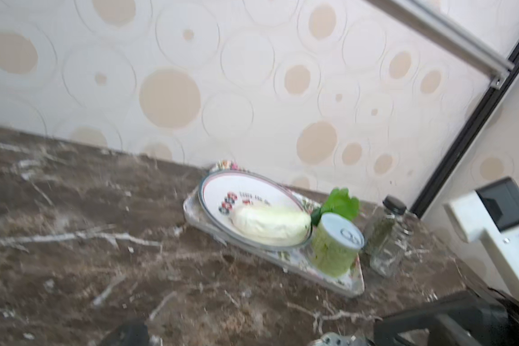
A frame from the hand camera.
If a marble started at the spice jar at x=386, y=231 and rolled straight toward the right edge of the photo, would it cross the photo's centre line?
No

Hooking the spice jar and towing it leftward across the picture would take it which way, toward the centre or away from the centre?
Toward the centre

